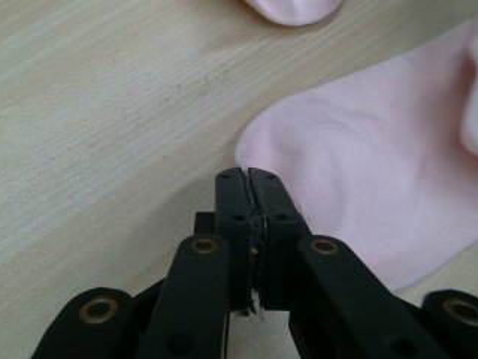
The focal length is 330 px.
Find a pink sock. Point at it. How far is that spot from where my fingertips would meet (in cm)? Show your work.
Where the fingertips would meet: pixel (244, 201), depth ≈ 11.4 cm
Pink sock: pixel (395, 147), depth ≈ 12.5 cm
Forward = object depth - fingertip depth = 12.5 - 11.4 = 1.1 cm
Right of the fingertips ≈ 6.0 cm
Down from the fingertips ≈ -2.0 cm
Total distance = sqrt(forward^2 + right^2 + down^2) = sqrt(1.1^2 + 6.0^2 + (-2.0)^2) = 6.4 cm
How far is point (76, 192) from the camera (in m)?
0.109
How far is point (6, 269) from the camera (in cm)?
10.1
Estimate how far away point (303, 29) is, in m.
0.139
